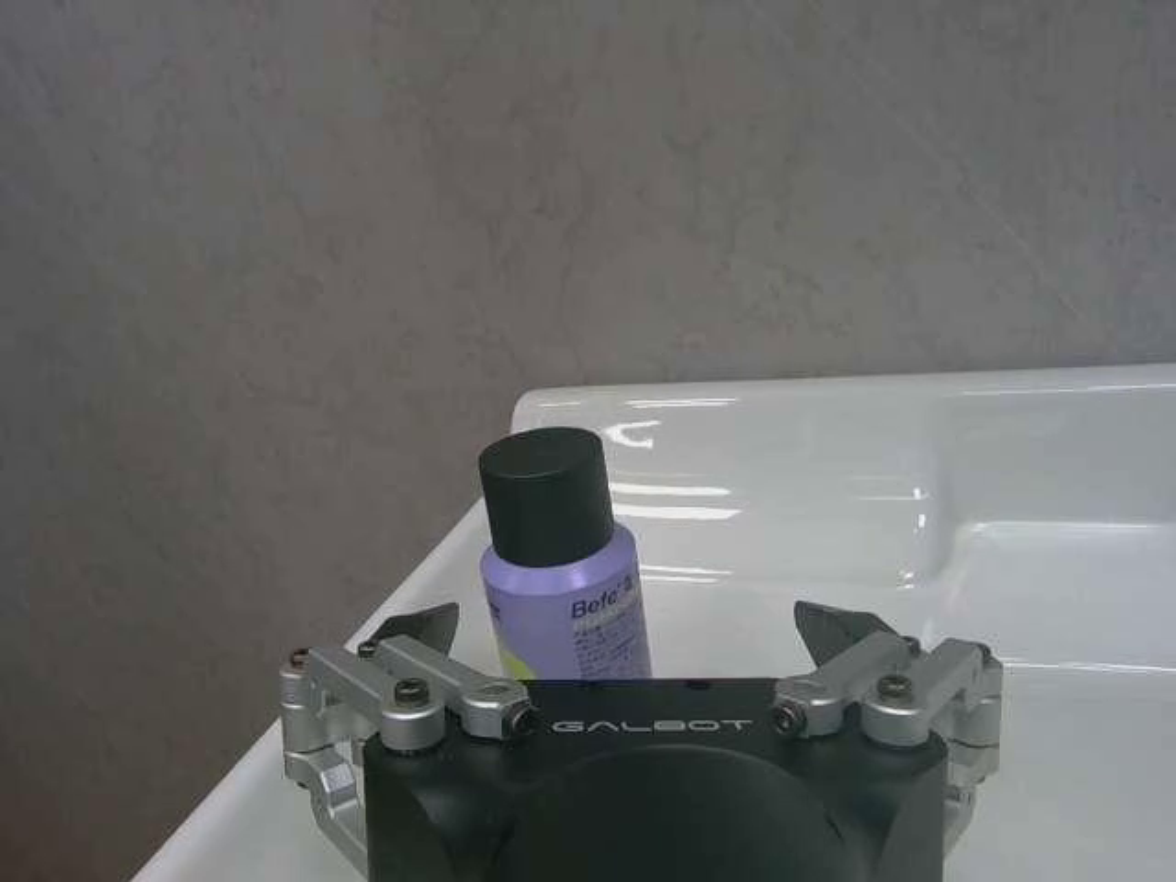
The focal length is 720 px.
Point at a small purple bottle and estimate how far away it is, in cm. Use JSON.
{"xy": [561, 577], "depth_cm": 17.5}
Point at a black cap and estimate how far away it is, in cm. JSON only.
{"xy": [544, 478], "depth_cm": 17.1}
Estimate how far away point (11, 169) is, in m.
0.46
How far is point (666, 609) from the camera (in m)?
0.30
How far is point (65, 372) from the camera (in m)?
0.52
